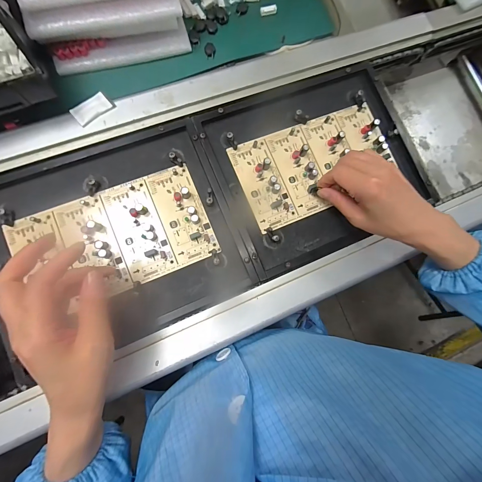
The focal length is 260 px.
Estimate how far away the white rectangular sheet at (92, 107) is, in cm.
32.0
